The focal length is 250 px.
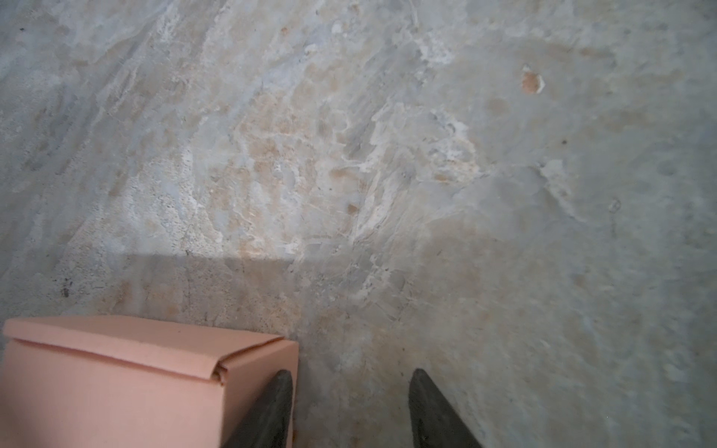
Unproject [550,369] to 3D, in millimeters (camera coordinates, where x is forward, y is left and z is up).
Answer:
(89, -73, -42)

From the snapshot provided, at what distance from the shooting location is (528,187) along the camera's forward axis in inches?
3.88

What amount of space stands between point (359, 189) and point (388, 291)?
0.045 m

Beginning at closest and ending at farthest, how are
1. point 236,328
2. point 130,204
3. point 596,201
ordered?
point 596,201, point 236,328, point 130,204

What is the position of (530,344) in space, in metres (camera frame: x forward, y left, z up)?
(0.091, -0.067, -0.035)

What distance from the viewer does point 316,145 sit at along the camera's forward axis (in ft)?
0.407

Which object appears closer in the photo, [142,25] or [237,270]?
[237,270]

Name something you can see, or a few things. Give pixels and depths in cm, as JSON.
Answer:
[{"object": "box", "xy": [117, 380], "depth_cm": 8.6}]

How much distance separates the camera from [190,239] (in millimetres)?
135

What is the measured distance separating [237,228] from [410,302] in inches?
3.57

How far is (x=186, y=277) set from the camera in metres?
0.132

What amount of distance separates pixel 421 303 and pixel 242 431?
72 millimetres

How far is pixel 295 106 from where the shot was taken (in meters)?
0.130

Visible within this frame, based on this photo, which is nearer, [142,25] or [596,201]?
[596,201]

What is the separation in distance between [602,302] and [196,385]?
137mm

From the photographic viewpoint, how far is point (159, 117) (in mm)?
153

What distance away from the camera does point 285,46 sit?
137 mm

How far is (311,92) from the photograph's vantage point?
0.423 feet
